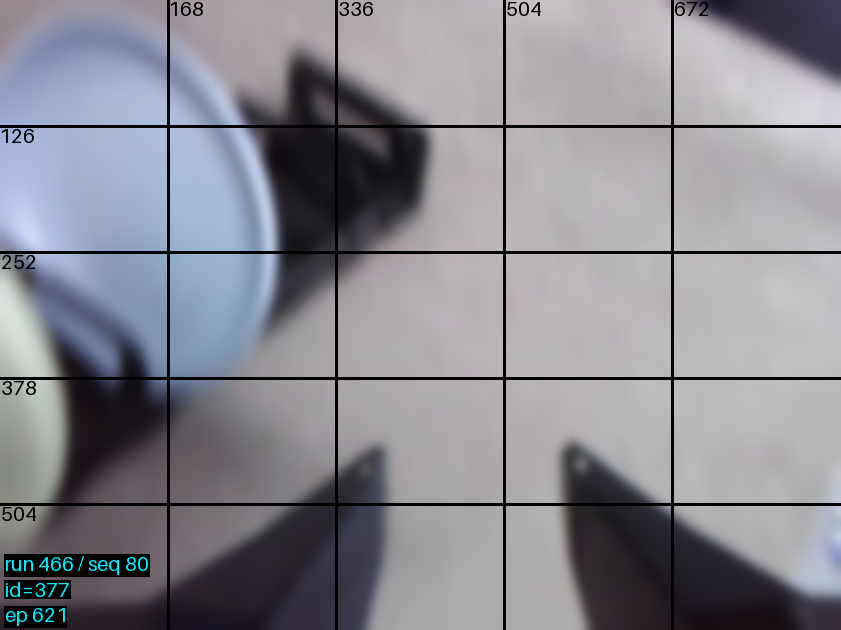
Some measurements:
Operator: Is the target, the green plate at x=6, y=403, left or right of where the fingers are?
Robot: left
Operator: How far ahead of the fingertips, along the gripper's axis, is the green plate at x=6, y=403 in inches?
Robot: 6.3
